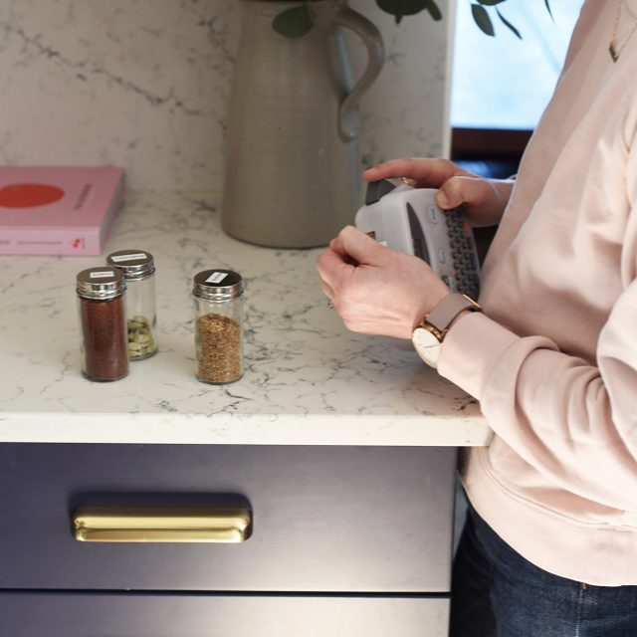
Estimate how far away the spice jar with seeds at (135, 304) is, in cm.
160.3
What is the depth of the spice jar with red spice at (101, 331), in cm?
152.9
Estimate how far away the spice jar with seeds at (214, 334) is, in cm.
154.1
